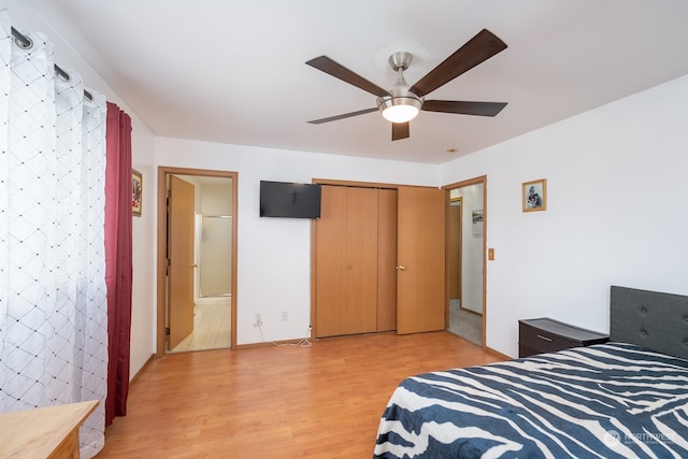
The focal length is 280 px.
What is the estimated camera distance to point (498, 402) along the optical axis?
1.30m

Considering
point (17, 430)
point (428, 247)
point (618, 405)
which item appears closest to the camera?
point (17, 430)

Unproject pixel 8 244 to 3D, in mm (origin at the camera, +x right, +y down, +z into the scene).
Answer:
(-1308, 59, 1109)

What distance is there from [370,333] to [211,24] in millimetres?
3738

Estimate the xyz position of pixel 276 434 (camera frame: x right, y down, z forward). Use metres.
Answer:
(-0.46, 1.40, 1.94)

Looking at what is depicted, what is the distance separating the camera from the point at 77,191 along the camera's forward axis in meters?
1.53

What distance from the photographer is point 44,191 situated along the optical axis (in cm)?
128

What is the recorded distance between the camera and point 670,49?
5.26ft

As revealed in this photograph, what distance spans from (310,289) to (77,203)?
2.56m

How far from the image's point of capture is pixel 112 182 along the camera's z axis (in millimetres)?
1833

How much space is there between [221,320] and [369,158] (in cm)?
335

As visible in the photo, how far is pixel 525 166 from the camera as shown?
9.71 ft

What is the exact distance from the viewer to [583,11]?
133 cm

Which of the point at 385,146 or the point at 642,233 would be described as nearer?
the point at 642,233

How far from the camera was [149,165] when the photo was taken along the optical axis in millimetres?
3014

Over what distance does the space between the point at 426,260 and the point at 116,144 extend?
360cm

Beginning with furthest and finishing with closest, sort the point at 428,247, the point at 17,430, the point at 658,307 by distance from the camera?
the point at 428,247 > the point at 658,307 > the point at 17,430

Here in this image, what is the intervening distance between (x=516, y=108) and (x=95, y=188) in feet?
10.0

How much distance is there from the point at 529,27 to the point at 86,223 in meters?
2.60

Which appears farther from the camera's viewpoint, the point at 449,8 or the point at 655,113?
the point at 655,113

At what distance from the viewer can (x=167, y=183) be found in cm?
327

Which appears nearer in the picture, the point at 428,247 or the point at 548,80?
the point at 548,80

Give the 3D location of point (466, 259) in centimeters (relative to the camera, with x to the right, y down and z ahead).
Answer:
(236, 58, 552)
